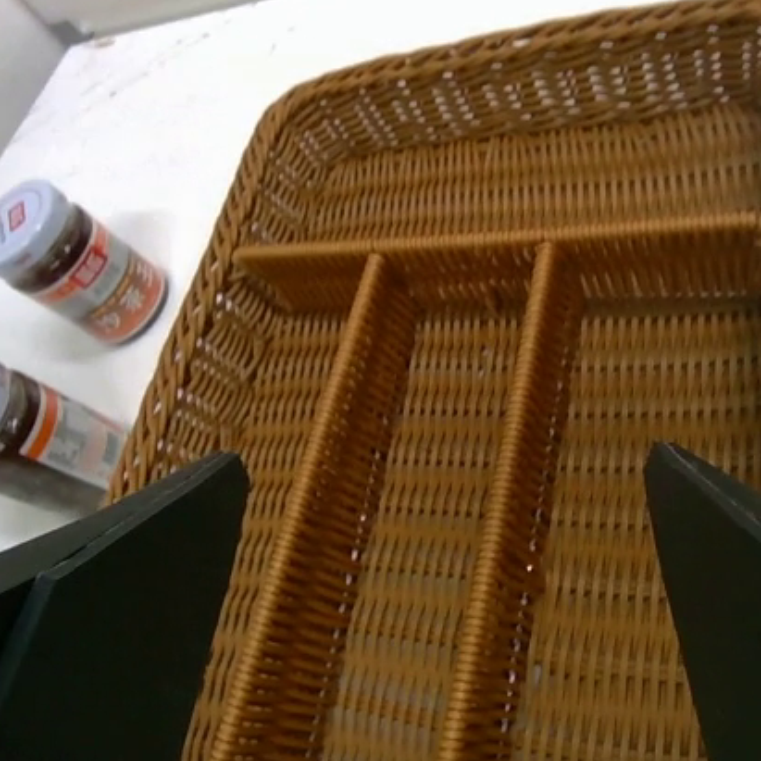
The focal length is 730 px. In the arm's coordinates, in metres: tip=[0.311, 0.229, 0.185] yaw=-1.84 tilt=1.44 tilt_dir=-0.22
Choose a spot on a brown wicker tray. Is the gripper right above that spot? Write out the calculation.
Brown wicker tray: pixel (508, 261)
Going straight down, the gripper lands at: (614, 624)
Gap right in the picture ≈ -0.020 m
Gap up in the picture ≈ 0.150 m
Picture right, in the arm's axes = (cos(yaw), sin(yaw)) = (cos(-1.84), sin(-1.84)) = (-0.266, -0.964)
Picture up, in the arm's axes = (-sin(yaw), cos(yaw)) = (0.964, -0.266)
Move = gap right × picture right + gap up × picture up = -0.020 × (-0.266, -0.964) + 0.150 × (0.964, -0.266) = (0.150, -0.021) m
Target = tip + move = (0.311, 0.229) + (0.150, -0.021) = (0.461, 0.208) m
Length of the move = √(0.150² + (-0.021)²) = 0.151 m
Lined up (within 0.02 m)? 0.151 ≥ 0.02, so no
